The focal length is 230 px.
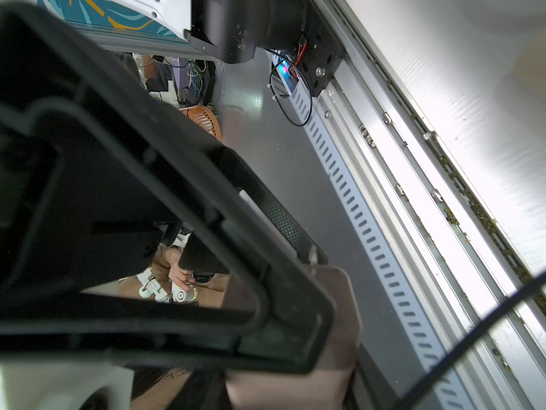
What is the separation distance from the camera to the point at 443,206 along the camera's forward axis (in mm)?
213

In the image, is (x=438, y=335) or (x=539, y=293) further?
(x=438, y=335)

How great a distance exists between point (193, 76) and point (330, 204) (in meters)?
0.638

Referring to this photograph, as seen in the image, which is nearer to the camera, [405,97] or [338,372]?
[338,372]

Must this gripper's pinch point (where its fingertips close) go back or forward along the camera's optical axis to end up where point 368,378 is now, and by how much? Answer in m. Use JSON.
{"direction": "back", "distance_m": 0.032}

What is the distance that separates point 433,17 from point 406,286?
0.808ft

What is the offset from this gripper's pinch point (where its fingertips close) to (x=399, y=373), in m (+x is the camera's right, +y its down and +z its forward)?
(0.157, 0.151, 0.192)

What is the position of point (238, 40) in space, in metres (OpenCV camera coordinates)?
(-0.039, -0.178, 0.267)

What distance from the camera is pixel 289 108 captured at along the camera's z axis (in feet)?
1.291

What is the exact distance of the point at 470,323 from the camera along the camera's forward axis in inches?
8.04

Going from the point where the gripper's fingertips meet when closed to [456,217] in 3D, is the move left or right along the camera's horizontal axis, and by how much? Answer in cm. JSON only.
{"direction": "right", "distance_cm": 16.3}

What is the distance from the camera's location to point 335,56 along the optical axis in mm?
275

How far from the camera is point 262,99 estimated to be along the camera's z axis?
0.470 metres

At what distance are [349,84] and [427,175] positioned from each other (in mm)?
139

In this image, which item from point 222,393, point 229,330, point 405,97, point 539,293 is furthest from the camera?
point 405,97

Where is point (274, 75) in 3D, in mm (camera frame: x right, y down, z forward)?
(5, -219, 413)

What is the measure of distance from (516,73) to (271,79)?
357mm

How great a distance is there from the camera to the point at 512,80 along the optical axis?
0.152 meters

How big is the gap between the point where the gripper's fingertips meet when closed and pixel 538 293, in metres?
0.207

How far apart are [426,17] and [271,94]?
28.2 cm

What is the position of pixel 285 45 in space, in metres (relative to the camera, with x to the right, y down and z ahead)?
(0.019, -0.211, 0.323)

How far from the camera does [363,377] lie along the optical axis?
65mm

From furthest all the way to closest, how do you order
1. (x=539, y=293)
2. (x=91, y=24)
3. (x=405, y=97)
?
(x=91, y=24)
(x=405, y=97)
(x=539, y=293)

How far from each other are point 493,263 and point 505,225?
0.033m

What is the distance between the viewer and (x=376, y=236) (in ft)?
0.923

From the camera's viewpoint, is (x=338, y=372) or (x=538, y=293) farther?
(x=538, y=293)

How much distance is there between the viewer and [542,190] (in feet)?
0.491
